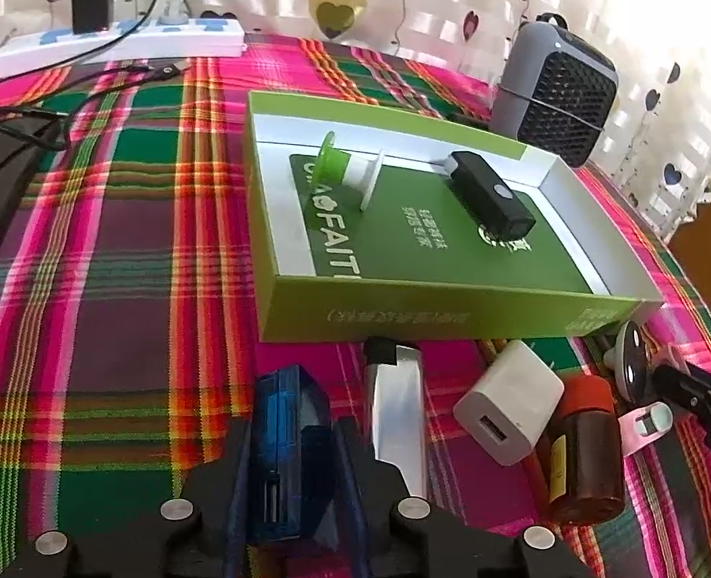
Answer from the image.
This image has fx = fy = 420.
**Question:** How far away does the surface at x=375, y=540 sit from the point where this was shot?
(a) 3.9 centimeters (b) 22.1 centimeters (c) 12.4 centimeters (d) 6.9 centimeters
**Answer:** d

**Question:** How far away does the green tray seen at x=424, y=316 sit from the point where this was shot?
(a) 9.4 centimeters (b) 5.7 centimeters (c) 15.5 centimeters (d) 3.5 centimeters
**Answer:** c

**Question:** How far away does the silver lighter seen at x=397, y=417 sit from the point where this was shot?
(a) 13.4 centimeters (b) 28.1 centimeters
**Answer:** a

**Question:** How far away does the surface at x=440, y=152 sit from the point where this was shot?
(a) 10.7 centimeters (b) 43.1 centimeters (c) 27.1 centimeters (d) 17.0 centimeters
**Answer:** c

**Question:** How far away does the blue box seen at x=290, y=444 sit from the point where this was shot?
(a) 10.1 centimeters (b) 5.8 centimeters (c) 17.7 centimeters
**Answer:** a

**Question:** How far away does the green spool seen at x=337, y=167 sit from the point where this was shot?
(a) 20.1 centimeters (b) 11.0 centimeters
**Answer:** a

